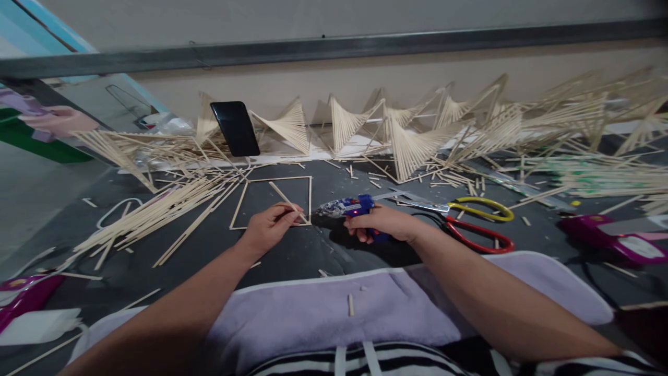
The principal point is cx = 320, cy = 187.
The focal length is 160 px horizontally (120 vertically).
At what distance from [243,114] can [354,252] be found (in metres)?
0.456

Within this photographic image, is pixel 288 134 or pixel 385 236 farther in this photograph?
pixel 288 134

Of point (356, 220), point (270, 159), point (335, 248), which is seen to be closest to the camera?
point (356, 220)

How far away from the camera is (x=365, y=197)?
26.0 centimetres

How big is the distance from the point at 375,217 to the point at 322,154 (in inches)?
12.32

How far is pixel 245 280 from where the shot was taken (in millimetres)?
262

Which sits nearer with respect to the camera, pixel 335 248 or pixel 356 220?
pixel 356 220

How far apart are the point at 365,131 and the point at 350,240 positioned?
464 mm

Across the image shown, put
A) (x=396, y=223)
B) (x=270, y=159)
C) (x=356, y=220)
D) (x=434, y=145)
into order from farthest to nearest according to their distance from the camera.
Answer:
(x=270, y=159)
(x=434, y=145)
(x=356, y=220)
(x=396, y=223)

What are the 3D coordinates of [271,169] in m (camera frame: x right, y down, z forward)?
(-0.135, -0.067, 0.453)

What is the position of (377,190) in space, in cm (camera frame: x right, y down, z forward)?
(13.2, 0.8, 38.5)

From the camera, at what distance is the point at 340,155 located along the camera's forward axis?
47.7cm

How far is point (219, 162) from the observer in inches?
18.38

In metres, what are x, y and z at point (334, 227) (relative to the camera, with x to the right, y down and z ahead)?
(0.027, 0.105, 0.326)

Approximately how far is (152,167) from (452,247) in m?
0.712

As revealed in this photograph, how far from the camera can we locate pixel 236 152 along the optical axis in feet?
1.416

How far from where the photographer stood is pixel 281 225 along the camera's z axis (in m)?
0.267

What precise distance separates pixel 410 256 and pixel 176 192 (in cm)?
53.5

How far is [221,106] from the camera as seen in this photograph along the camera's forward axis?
372mm

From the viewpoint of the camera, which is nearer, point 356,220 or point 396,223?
point 396,223

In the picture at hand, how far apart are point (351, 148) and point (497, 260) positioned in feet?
1.436

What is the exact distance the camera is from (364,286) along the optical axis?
0.813 ft

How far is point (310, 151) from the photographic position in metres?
0.495
